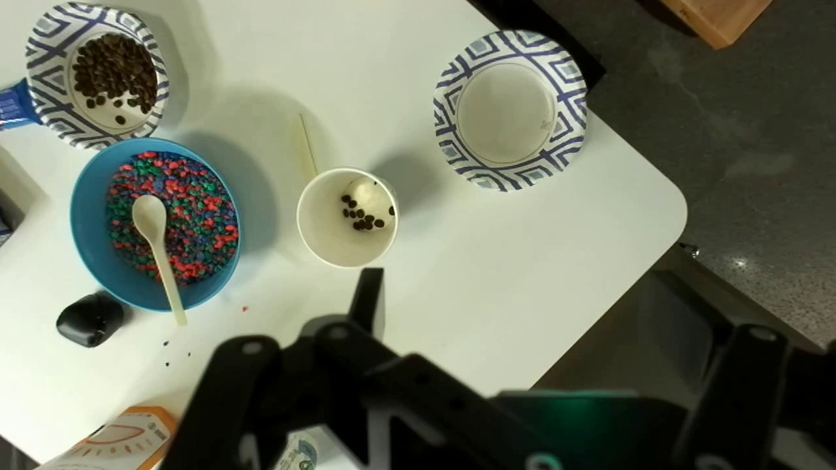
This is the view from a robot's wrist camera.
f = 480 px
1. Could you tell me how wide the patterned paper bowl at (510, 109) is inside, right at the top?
13 centimetres
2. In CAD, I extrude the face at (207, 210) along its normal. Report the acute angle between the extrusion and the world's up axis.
9 deg
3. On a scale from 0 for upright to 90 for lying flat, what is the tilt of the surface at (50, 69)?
33 deg
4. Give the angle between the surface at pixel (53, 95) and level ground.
58 deg
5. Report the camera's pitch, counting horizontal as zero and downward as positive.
77 deg
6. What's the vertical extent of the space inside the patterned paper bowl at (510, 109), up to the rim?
4 centimetres
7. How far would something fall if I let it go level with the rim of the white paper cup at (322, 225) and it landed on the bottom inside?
10 centimetres
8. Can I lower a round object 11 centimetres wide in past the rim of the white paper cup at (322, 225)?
No
